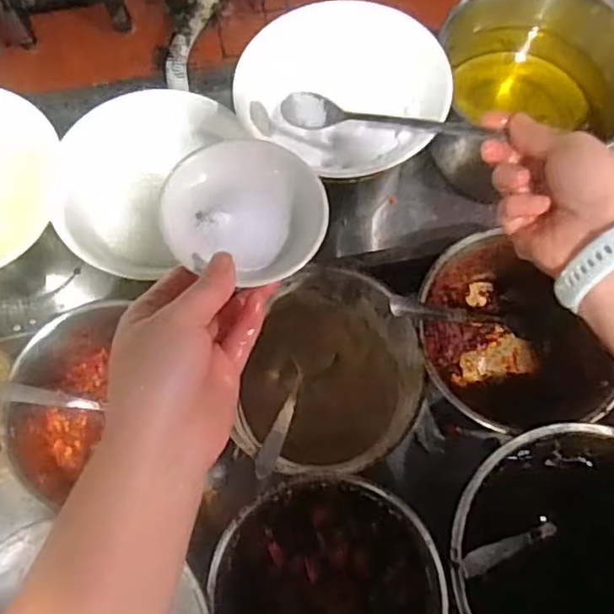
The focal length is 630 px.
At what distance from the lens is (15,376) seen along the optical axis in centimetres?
41.3

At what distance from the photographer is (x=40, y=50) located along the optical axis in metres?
1.631

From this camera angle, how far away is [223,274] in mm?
336

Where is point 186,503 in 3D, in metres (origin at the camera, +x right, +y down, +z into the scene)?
(-0.053, 0.087, 0.283)

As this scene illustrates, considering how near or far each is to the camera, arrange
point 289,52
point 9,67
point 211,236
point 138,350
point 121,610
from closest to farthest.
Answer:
1. point 121,610
2. point 138,350
3. point 211,236
4. point 289,52
5. point 9,67

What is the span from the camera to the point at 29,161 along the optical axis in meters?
0.447

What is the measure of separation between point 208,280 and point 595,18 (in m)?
0.361

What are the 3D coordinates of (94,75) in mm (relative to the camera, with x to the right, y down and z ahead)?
(-571, -623, 1675)

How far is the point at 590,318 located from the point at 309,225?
15.8 centimetres

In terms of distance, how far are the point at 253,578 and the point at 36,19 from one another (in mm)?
1633

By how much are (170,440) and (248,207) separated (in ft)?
0.505

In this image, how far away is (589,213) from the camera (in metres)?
0.321

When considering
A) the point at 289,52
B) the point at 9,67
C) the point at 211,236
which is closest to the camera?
the point at 211,236

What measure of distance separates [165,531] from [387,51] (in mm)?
359

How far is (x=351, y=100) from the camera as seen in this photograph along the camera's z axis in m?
0.460

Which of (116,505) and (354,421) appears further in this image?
(354,421)

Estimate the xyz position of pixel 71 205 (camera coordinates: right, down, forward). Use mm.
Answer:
(-163, -70, 434)

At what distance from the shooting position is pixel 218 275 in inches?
13.20

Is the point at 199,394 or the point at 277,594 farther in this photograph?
the point at 277,594

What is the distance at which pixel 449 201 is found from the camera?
0.551 metres

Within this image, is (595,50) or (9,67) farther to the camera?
(9,67)

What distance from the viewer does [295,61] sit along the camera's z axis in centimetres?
46.2

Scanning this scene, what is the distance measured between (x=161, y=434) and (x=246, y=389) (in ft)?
0.698
